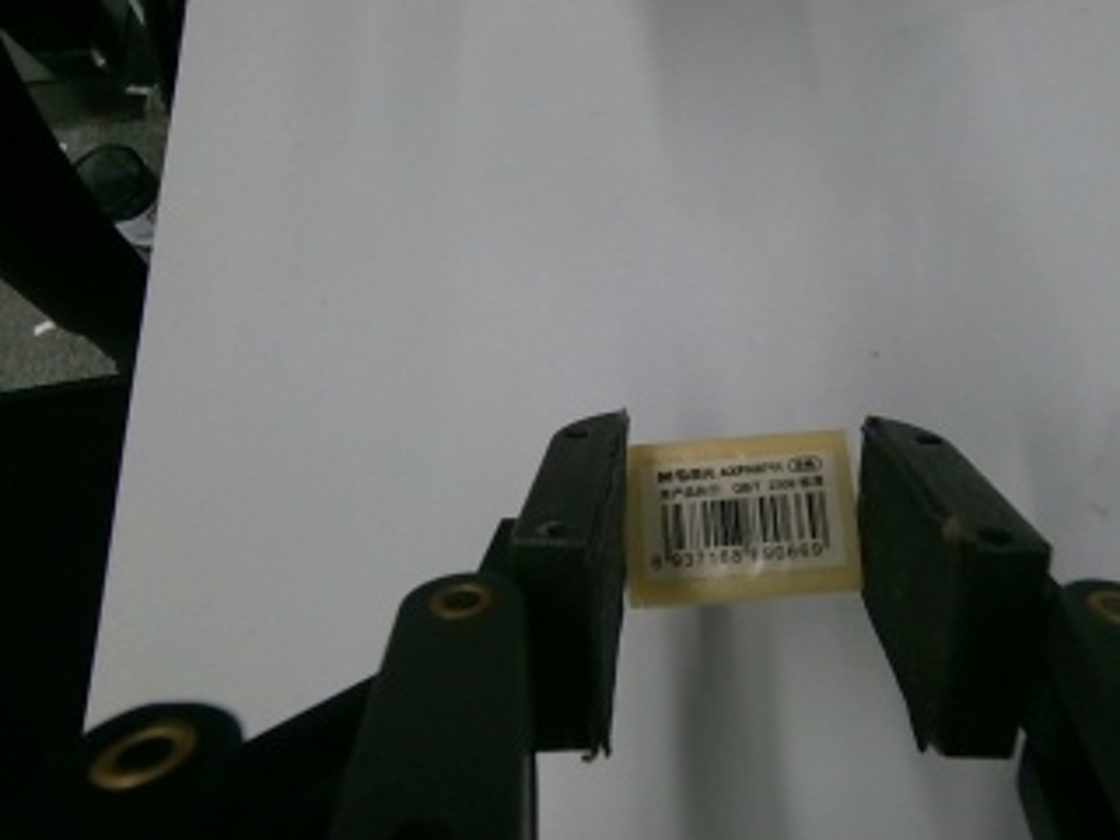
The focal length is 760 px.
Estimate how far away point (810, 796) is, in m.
0.133
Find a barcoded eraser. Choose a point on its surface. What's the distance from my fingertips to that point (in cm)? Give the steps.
Where the fingertips would meet: pixel (727, 464), depth ≈ 11.2 cm
Barcoded eraser: pixel (743, 526), depth ≈ 9.3 cm
Forward = object depth - fingertip depth = 9.3 - 11.2 = -1.9 cm
Right of the fingertips ≈ 0.0 cm
Down from the fingertips ≈ 0.7 cm
Total distance = √(forward² + right² + down²) = √((-1.9)² + 0.0² + 0.7²) = 2.0 cm
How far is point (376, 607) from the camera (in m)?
0.148
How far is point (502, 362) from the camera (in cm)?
16.2
